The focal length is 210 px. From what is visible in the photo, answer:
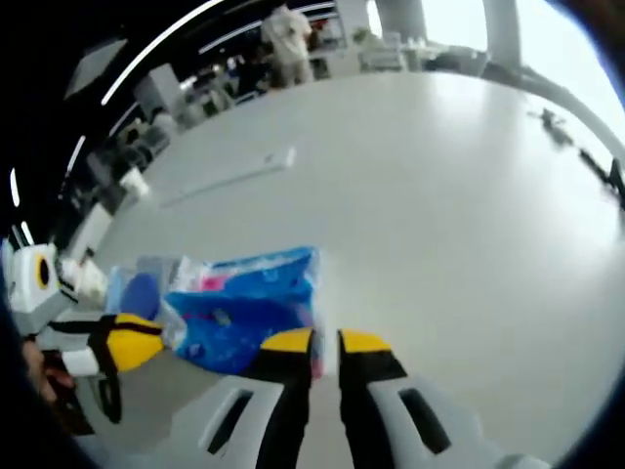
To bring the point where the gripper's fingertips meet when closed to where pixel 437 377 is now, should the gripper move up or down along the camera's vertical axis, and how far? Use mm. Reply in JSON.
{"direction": "down", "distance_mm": 39}

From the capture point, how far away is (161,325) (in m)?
0.159

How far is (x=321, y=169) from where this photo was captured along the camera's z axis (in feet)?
0.833

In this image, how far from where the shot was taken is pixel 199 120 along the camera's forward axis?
2.482 metres

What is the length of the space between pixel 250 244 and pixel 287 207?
58 millimetres

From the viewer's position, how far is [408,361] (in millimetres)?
115

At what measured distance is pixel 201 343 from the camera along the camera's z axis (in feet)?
0.444

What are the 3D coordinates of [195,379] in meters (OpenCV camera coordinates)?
(-0.115, 0.129, 0.132)

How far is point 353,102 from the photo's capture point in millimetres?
390

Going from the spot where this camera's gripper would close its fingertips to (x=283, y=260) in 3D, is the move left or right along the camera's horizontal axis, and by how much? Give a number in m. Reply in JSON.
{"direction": "left", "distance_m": 0.044}

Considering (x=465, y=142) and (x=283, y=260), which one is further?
(x=465, y=142)

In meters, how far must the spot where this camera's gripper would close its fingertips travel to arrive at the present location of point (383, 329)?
0.034

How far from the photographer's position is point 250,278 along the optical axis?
0.172 meters

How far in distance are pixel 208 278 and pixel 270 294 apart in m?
0.098

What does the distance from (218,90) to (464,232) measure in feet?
12.894

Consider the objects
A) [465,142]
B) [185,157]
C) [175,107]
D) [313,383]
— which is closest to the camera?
[313,383]

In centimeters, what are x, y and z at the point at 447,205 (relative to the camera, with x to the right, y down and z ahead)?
(12.6, -3.3, 17.9)

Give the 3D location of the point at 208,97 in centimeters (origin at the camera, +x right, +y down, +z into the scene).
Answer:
(-189.0, -237.1, 248.8)

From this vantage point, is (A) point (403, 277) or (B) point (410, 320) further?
(A) point (403, 277)

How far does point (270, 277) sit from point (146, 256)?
0.754 ft

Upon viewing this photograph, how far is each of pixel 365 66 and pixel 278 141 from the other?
2731 mm

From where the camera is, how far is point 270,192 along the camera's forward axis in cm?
25.1

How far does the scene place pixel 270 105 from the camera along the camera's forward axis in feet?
1.721

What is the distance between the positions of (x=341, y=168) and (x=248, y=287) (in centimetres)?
17.4

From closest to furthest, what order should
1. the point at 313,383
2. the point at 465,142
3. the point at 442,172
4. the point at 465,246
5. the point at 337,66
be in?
1. the point at 313,383
2. the point at 465,246
3. the point at 442,172
4. the point at 465,142
5. the point at 337,66

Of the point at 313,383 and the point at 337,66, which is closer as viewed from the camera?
the point at 313,383

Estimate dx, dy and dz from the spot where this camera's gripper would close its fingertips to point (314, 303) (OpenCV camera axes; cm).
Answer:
(-1.6, -0.5, 2.9)
